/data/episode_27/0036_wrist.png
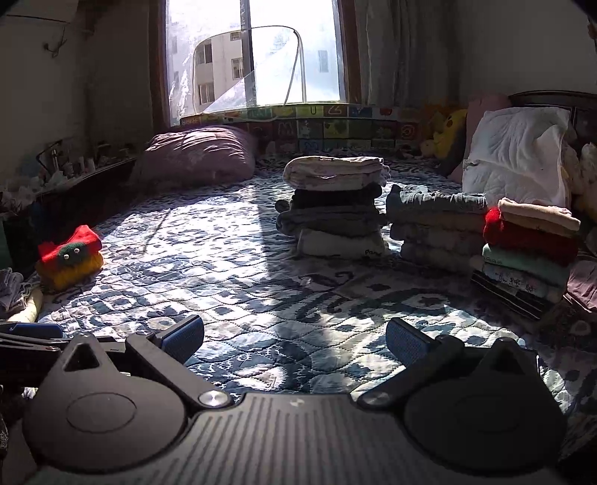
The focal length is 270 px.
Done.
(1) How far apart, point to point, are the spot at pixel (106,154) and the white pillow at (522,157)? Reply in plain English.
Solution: About 260.5 centimetres, straight-line.
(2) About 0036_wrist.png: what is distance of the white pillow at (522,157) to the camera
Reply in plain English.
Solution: It's about 61.4 centimetres away.
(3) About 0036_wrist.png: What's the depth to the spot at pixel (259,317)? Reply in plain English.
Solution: It's about 46.0 centimetres away.
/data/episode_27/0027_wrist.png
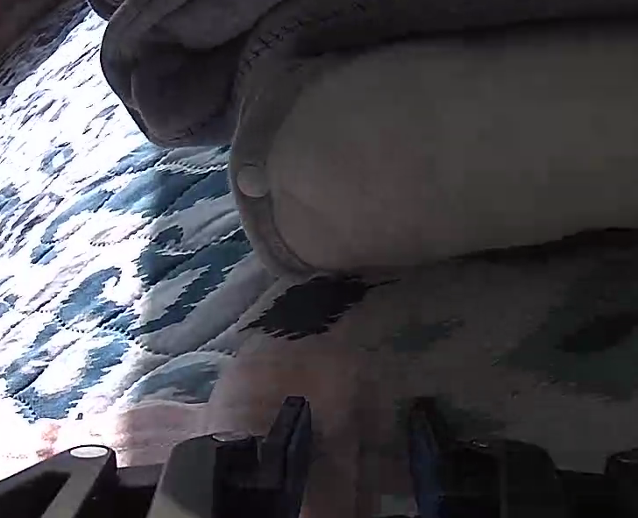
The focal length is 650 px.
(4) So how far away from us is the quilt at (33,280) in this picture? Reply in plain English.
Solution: 33.0 centimetres from the camera.
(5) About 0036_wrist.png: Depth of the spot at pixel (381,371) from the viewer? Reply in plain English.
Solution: That's 33.6 centimetres.
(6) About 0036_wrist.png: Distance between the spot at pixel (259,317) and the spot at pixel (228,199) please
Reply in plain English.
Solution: Close to 78.9 centimetres.
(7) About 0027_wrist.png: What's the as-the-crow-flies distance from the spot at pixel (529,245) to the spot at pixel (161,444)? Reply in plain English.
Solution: It comes to 12.4 centimetres.
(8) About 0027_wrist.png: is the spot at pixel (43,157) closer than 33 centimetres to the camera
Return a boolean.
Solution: False
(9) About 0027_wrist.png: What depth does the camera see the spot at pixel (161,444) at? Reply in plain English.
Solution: About 19.4 centimetres.
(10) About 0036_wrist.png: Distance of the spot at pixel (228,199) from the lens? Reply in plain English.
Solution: Roughly 114.1 centimetres.
